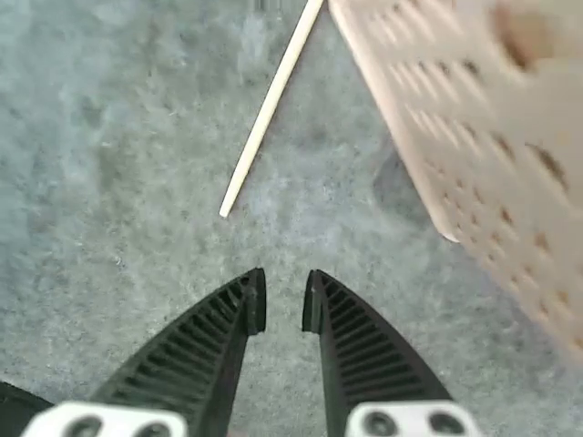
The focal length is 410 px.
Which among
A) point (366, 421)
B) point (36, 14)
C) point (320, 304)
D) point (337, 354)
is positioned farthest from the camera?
point (36, 14)

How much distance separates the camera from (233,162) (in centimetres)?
19.8

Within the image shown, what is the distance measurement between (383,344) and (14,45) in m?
0.20

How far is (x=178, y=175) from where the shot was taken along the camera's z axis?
7.84 inches

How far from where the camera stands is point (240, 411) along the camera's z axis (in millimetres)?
243

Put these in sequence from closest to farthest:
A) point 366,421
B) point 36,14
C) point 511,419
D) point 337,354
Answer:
point 366,421, point 337,354, point 36,14, point 511,419

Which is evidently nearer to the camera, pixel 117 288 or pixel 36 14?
pixel 36 14

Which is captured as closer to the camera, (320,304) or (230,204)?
(320,304)

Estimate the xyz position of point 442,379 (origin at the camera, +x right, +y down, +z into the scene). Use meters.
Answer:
(0.083, 0.093, 0.241)

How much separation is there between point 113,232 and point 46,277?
0.04 meters

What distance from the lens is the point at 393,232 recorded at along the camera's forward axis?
21.1 cm

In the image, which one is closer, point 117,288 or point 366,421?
point 366,421

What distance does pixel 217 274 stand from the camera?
8.48 inches

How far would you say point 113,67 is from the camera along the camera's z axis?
0.605ft

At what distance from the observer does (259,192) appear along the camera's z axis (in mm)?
203

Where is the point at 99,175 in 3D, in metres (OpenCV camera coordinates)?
(-0.096, -0.021, 0.198)

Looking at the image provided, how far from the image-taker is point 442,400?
0.271 feet

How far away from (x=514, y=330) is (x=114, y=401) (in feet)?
0.72

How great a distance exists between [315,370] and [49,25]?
0.709 ft

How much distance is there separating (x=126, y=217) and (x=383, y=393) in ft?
0.54

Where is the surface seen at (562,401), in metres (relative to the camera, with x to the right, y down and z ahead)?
(0.158, 0.110, 0.248)

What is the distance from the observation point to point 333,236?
0.21 m

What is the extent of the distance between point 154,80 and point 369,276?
142mm
